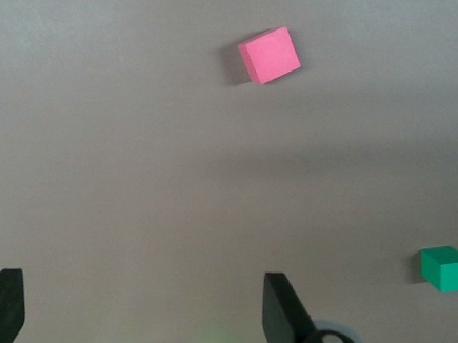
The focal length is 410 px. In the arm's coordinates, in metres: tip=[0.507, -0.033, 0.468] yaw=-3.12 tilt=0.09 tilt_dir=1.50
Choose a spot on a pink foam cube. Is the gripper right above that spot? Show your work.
Pink foam cube: pixel (270, 57)
Spot straight below the gripper: (165, 127)
Offset right in the image ≈ 0.143 m
Offset up in the image ≈ 0.102 m
Image right, in the arm's axes = (cos(yaw), sin(yaw)) = (cos(-3.12), sin(-3.12)) = (-1.000, -0.022)
Image up, in the arm's axes = (-sin(yaw), cos(yaw)) = (0.022, -1.000)
Move = offset right × image right + offset up × image up = 0.143 × (-1.000, -0.022) + 0.102 × (0.022, -1.000) = (-0.141, -0.105) m
Goal = tip + move = (0.507, -0.033) + (-0.141, -0.105) = (0.366, -0.138) m
Length of the move = √((-0.141)² + (-0.105)²) = 0.176 m
Lined up (within 0.02 m)? 0.176 ≥ 0.02, so no
